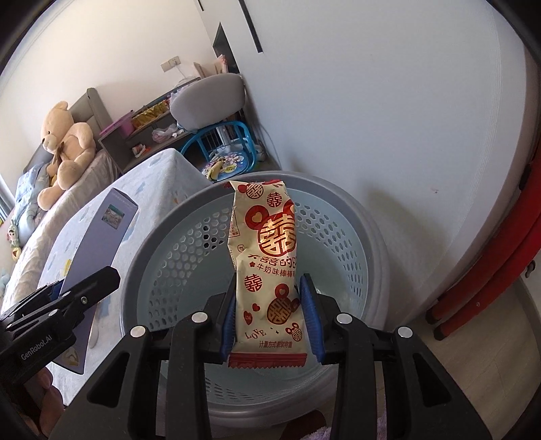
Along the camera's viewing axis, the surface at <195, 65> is 1.10 m out.
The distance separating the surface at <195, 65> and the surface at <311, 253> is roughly 1.58 m.
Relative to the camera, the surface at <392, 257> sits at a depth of 0.26 m.
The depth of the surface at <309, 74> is 0.26 m.
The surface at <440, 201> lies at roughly 0.14 m from the camera.
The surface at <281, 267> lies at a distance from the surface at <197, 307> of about 0.23 m.
